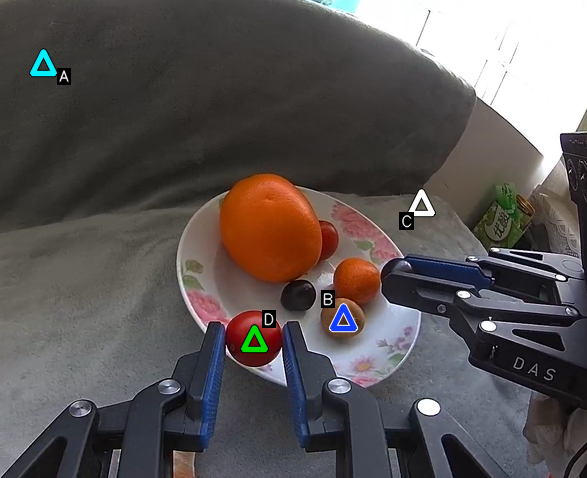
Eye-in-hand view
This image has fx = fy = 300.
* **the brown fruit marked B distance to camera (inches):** 7.3
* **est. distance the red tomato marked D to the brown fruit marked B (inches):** 3.4
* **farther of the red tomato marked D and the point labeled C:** point labeled C
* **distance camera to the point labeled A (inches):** 4.9
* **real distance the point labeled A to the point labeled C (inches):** 18.3
